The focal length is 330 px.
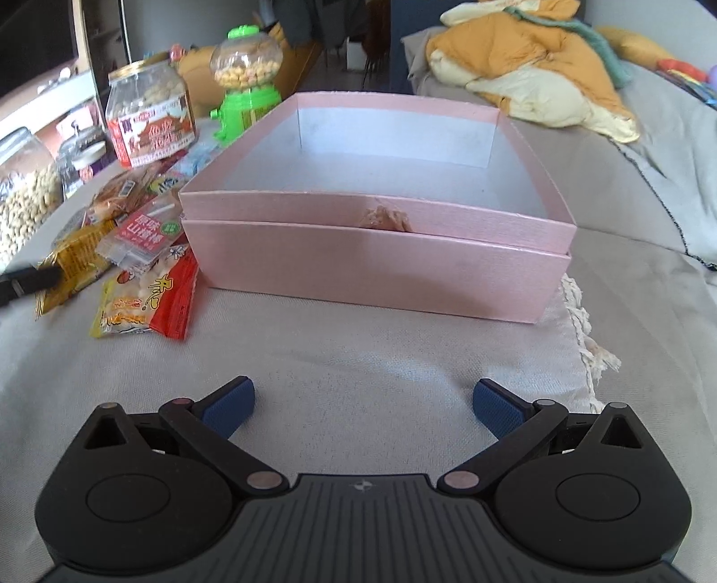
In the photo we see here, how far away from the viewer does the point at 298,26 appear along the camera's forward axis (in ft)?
3.318

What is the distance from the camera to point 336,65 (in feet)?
10.289

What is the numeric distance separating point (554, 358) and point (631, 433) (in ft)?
0.328

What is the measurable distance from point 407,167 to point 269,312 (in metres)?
0.198

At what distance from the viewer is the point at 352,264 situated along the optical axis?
15.9 cm

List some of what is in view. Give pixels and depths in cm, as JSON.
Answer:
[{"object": "red-and-white packet", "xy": [144, 233], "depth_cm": 19.0}, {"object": "open pink box", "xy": [377, 260], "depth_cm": 15.5}, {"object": "yellow-and-red packet", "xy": [148, 296], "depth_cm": 16.7}, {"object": "yellow packet", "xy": [76, 265], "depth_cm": 18.8}]

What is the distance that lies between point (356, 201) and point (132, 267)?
0.501ft

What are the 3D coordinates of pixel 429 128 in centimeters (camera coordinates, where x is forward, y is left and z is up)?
(28.1, -6.3, 16.4)

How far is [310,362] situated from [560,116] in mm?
798

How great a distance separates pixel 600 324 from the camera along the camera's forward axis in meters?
0.255

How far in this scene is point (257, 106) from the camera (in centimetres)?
32.0

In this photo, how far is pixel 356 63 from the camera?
295.4 centimetres

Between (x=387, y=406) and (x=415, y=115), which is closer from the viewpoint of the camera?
(x=387, y=406)

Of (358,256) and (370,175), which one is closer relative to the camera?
(358,256)

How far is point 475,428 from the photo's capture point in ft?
0.445

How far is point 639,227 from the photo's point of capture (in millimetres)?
418

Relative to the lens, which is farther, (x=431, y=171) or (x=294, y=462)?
(x=431, y=171)

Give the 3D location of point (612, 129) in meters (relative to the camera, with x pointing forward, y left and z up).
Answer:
(0.632, -0.684, 0.475)
